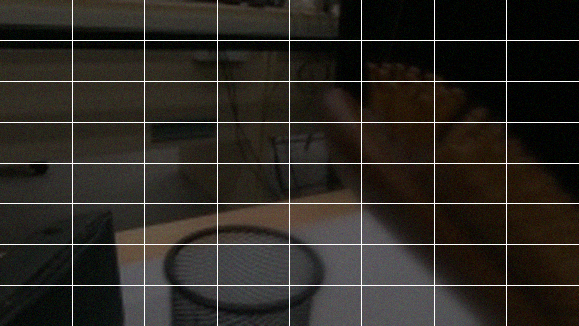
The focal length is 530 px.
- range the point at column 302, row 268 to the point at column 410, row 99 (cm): 19
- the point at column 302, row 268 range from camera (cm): 32
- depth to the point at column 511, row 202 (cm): 14
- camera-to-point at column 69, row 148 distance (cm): 148
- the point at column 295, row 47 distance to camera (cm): 139
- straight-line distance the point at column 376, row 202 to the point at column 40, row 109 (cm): 143
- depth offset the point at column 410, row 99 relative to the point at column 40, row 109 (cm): -125
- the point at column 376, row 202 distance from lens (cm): 13
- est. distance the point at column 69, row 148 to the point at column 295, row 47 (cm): 67
